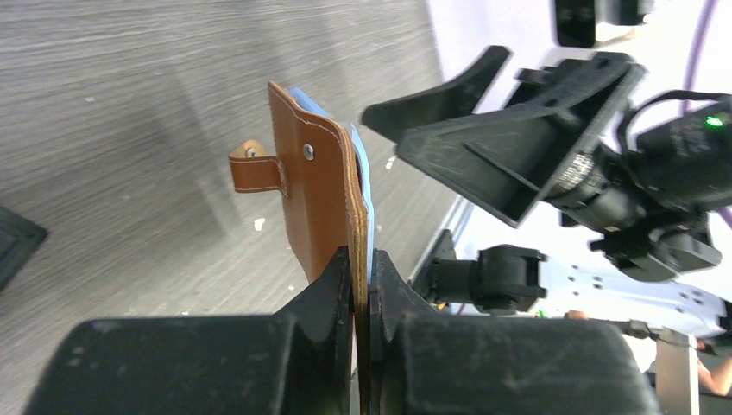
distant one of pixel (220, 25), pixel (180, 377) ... pixel (220, 25)
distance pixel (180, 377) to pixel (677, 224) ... 34 centimeters
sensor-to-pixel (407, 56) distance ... 54 centimeters
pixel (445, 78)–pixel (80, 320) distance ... 66 centimeters
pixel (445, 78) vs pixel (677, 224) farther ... pixel (445, 78)
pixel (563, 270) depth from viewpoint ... 46 centimeters
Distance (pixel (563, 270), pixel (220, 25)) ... 45 centimeters
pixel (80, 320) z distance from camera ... 18 centimeters
